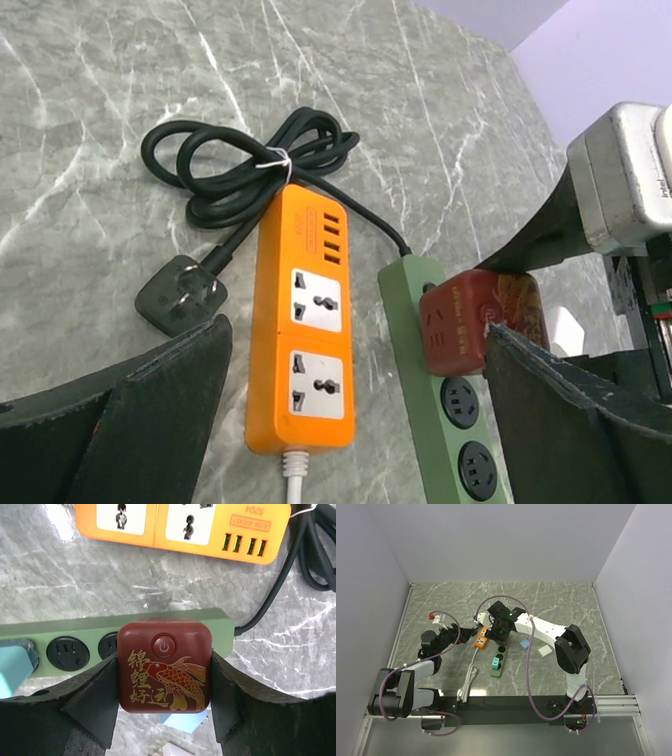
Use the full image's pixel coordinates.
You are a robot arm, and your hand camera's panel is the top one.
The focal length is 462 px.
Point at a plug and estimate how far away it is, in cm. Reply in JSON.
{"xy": [476, 320], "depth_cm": 25.8}
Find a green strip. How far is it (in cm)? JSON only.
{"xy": [437, 463], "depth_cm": 29.6}
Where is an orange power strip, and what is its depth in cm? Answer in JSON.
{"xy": [305, 334], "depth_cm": 25.4}
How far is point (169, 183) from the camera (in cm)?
26.9
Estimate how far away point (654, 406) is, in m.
0.08
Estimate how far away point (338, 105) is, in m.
0.42
